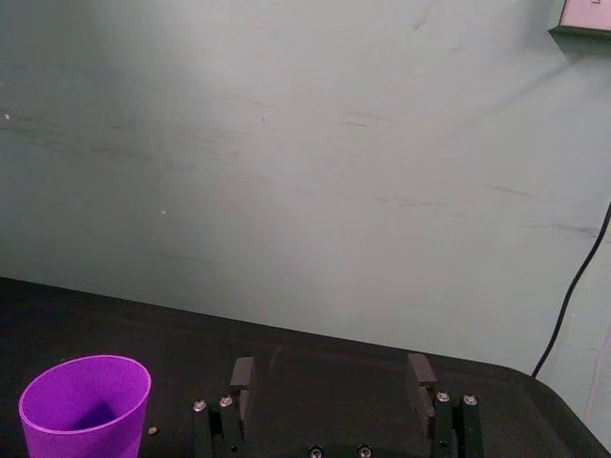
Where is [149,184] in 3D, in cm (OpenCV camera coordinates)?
(-31.0, -9.0, 74.8)

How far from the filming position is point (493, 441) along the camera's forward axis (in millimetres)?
339

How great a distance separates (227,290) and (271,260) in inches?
4.60

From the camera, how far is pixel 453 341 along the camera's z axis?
798 mm

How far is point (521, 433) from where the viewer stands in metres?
0.354

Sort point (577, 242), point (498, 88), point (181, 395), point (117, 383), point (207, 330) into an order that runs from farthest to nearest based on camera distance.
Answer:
point (577, 242) → point (498, 88) → point (207, 330) → point (181, 395) → point (117, 383)

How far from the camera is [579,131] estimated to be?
674 mm

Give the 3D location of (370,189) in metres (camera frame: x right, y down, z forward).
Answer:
(0.127, -0.077, 0.724)

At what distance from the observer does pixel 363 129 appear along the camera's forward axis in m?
0.697

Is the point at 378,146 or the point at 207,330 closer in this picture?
the point at 207,330

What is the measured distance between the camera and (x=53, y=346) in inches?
14.40

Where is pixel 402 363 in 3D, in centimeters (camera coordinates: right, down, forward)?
(11.2, 15.4, 43.1)

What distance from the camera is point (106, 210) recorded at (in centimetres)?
76.8

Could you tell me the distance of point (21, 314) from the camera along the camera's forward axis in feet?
1.342

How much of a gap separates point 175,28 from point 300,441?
69.5 centimetres

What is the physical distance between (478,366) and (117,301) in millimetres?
450

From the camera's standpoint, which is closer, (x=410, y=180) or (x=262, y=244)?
(x=410, y=180)

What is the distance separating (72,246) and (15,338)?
1.564 feet

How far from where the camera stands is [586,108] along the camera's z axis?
0.663 m

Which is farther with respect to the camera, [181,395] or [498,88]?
[498,88]

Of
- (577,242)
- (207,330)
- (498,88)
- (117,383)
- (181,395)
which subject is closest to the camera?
(117,383)

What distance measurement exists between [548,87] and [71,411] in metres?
0.804

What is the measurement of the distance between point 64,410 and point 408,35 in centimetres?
70.1
